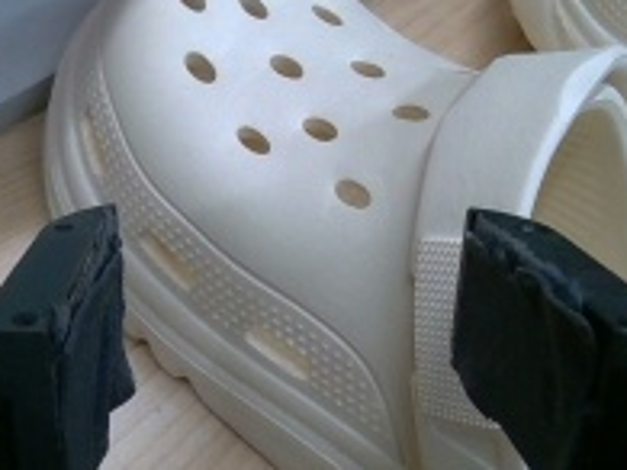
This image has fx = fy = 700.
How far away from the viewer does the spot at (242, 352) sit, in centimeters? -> Approximately 17.0 centimeters.
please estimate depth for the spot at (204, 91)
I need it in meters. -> Approximately 0.170 meters.
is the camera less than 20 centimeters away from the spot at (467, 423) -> Yes.
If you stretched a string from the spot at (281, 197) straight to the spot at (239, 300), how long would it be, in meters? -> Approximately 0.026 meters.
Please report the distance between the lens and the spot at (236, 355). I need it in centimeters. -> Approximately 17.1 centimeters.
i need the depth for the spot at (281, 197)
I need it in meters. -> Approximately 0.158 meters.
